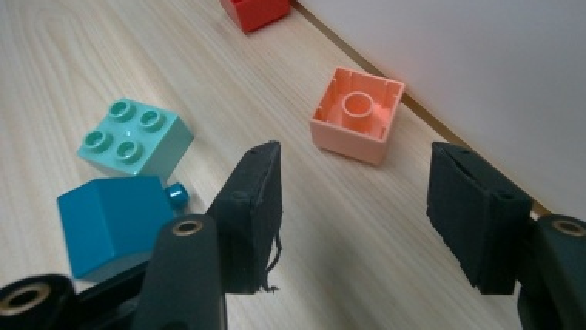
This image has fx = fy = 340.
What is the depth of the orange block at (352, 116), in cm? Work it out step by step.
Physical span ≈ 3.5 cm
Endpoints: (342, 153), (365, 75)
Span in pixels = √((365 − 342)² + (153 − 75)²) = 81 px
Depth = focal length × physical span ÷ span in pixels = 340 × 3.5 ÷ 81 = 14.7 cm
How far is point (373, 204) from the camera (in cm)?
14.0
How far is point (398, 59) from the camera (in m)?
0.143
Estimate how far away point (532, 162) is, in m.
0.115
